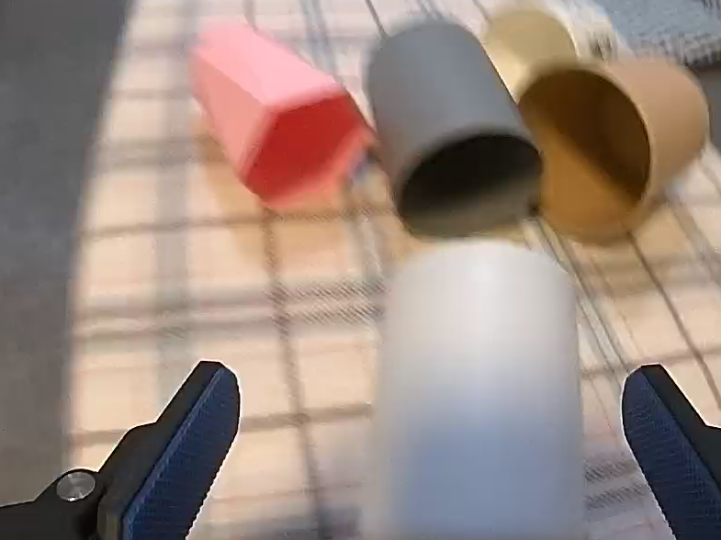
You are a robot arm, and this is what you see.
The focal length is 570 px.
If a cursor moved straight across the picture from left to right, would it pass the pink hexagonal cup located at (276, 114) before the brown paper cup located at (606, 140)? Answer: Yes
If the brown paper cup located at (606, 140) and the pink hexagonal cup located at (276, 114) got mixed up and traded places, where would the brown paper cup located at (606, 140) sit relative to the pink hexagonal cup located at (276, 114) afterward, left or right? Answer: Left
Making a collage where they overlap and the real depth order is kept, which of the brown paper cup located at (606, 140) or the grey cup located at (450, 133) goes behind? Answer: The brown paper cup
